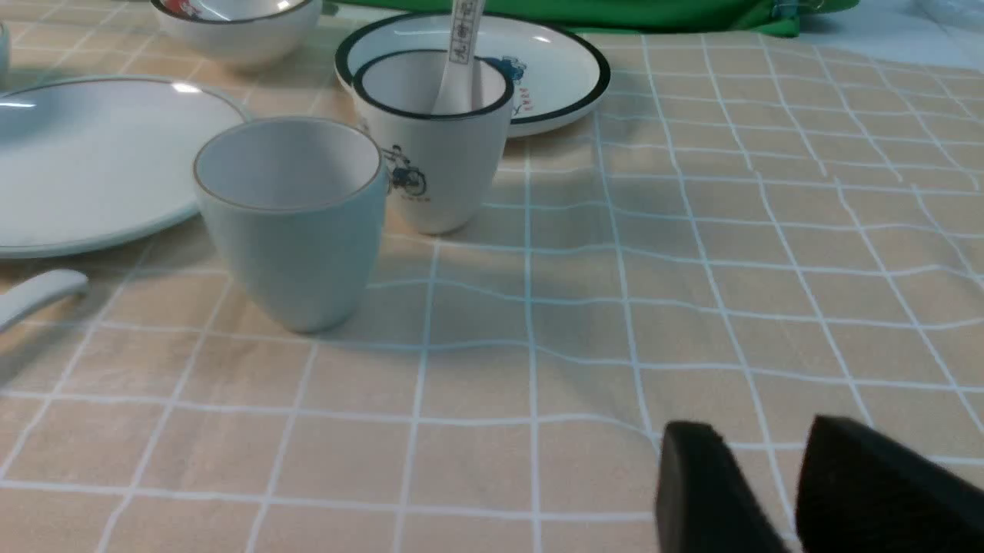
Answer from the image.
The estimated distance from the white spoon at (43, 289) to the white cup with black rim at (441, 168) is 7.1 in.
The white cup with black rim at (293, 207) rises 3.0 in from the table.
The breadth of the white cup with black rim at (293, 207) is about 2.7 in.
